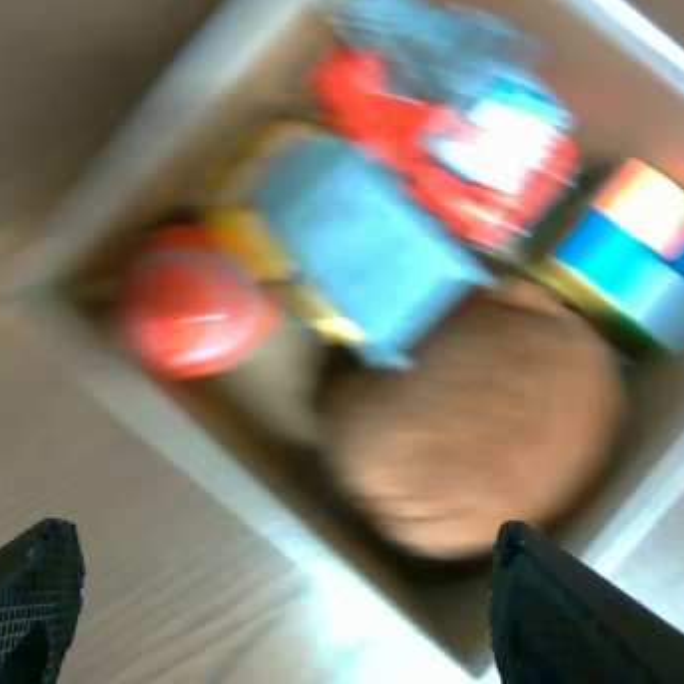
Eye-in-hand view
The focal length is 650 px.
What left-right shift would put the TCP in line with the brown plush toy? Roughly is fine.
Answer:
7 centimeters right
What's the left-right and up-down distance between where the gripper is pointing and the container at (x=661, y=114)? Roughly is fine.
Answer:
14 centimeters right; 4 centimeters up
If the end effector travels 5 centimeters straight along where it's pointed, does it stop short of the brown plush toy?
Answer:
yes
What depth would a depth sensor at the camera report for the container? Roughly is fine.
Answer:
roughly 23 centimeters
